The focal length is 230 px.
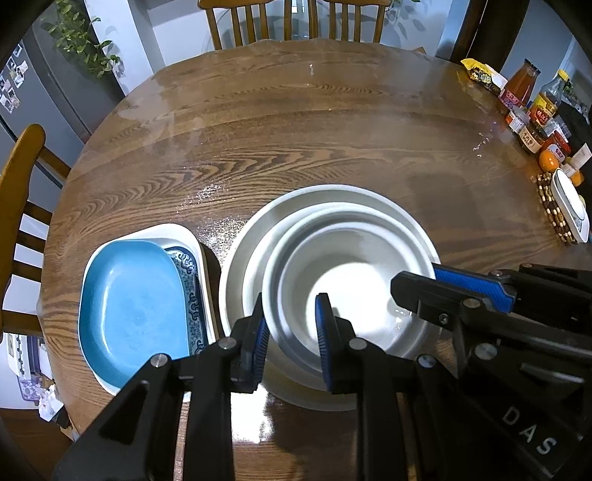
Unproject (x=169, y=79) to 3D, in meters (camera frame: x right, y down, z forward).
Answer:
(-0.254, -0.325, 0.325)

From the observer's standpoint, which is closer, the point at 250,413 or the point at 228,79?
the point at 250,413

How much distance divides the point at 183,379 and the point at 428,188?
0.259 metres

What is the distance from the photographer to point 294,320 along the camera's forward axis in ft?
0.359

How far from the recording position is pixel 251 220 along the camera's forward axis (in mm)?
134

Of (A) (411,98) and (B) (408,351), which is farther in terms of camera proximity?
(A) (411,98)

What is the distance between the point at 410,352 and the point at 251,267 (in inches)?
3.83

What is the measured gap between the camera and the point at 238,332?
0.084m

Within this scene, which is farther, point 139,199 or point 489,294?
point 139,199

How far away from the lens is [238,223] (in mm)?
199

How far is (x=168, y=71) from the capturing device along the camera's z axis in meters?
0.347

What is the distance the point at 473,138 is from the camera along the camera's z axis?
0.841ft

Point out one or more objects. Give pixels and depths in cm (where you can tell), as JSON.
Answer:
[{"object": "round wooden table", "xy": [297, 147], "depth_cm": 23.3}, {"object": "larger white bowl", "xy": [241, 259], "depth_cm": 12.9}, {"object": "blue-patterned plate", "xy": [190, 282]}, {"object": "white rectangular dish", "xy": [173, 229], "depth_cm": 16.8}, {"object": "blue dish", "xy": [132, 308], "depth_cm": 15.4}, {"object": "inner white bowl", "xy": [334, 293]}]

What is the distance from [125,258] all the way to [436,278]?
23.1 cm

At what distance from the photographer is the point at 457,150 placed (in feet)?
0.791

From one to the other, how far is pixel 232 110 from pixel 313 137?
12.1cm

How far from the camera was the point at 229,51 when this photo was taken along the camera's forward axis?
1.182ft

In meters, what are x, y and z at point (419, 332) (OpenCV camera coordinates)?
(0.062, 0.046, 0.096)
